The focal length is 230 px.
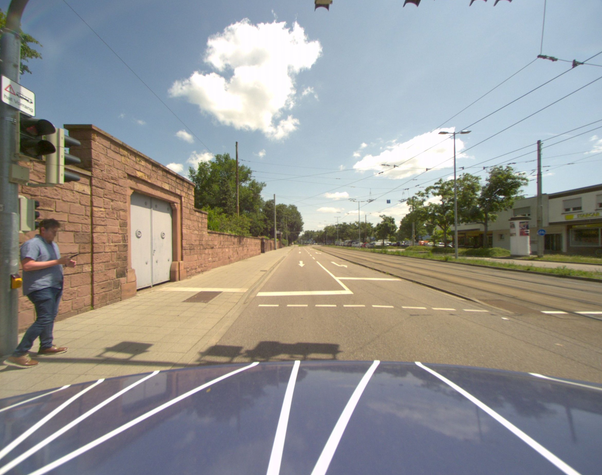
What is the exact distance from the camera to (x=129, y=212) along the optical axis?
6473 millimetres

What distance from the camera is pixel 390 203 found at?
21.9 metres

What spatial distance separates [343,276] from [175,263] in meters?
7.13

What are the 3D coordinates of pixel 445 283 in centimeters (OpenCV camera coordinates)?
(605, 192, 987)

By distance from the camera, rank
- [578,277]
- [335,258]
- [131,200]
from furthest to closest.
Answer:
1. [335,258]
2. [578,277]
3. [131,200]

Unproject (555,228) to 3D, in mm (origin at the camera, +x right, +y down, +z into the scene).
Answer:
(30431, -1028, 28601)

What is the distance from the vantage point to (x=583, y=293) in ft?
25.7

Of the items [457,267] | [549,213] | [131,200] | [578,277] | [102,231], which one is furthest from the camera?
[549,213]

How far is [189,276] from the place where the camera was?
30.3 ft

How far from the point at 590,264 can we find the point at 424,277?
17082mm

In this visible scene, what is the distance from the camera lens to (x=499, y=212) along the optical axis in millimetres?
34266

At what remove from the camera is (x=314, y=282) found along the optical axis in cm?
961

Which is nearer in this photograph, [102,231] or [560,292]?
[102,231]

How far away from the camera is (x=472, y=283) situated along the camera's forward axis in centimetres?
970

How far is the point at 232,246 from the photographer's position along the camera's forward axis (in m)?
15.7

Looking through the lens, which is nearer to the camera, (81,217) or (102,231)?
(81,217)

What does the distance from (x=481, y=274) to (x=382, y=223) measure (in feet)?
164

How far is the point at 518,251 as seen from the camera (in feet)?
78.3

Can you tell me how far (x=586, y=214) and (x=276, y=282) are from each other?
109 ft

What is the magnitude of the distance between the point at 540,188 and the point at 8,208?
105 feet

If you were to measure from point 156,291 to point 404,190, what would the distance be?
70.7 ft

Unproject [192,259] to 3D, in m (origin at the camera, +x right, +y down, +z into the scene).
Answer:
(-4.44, 0.89, 9.46)

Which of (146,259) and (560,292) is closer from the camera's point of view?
(146,259)
